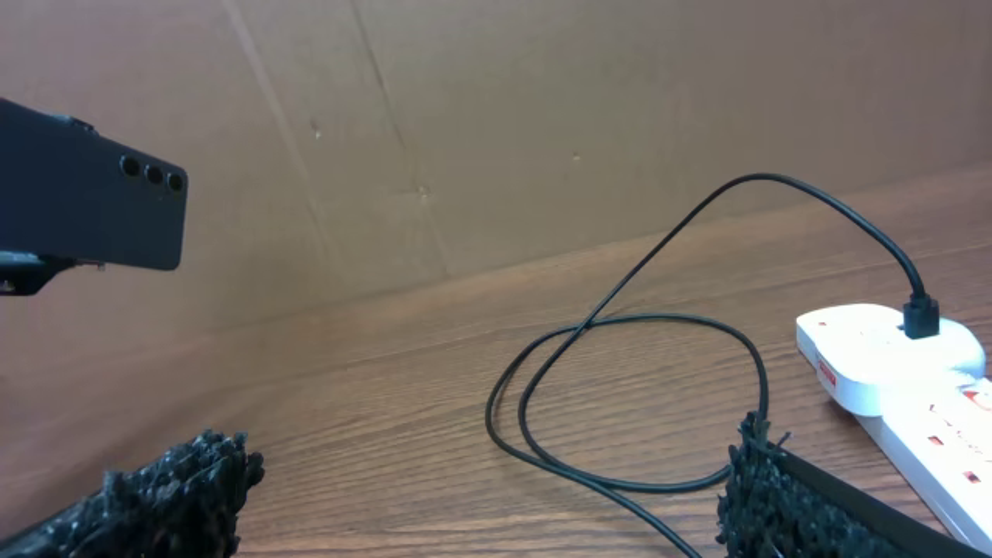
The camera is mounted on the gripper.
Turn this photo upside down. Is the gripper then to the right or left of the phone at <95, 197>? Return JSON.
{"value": "left"}
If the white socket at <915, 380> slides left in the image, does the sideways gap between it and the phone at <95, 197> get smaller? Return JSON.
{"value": "yes"}
